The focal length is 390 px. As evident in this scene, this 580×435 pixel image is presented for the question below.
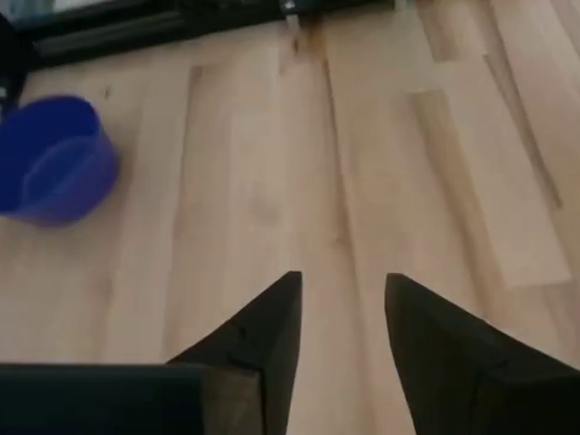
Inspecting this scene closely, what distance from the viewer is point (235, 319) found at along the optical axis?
0.245 ft

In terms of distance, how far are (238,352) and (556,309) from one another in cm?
25.1

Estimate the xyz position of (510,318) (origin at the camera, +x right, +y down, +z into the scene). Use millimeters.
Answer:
(141, 65, 240)

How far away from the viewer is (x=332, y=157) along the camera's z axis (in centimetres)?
32.9

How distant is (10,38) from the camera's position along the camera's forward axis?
1.422ft

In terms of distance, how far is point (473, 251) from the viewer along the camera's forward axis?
0.265 metres

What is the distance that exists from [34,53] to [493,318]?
0.537m

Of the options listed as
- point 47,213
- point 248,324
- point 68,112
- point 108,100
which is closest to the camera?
point 248,324

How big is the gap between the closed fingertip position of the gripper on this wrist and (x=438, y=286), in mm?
175

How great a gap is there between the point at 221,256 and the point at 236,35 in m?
0.264

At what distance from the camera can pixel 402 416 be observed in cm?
23.0

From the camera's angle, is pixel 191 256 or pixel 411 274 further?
pixel 191 256

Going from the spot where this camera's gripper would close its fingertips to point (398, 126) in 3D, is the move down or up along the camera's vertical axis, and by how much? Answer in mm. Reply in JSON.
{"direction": "up", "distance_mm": 97}

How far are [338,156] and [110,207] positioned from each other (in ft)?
0.682

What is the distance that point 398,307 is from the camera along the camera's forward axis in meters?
0.092

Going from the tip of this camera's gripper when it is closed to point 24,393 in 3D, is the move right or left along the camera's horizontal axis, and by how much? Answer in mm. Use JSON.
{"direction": "left", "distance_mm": 41}

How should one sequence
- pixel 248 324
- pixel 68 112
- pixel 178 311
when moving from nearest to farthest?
pixel 248 324 → pixel 178 311 → pixel 68 112

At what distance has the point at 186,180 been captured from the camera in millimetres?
354

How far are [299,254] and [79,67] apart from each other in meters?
0.372

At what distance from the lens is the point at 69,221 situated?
0.357 metres

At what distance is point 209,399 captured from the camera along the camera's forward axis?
36mm

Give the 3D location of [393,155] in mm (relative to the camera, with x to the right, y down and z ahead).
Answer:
(85, -51, 317)

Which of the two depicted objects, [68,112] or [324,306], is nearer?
[324,306]

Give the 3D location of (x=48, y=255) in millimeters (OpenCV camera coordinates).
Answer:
(-207, 33, 350)

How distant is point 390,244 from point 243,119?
18.7 cm

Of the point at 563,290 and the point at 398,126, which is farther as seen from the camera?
the point at 398,126

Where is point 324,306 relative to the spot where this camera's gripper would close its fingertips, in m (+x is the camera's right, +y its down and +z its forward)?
(0.007, 0.043, 0.164)
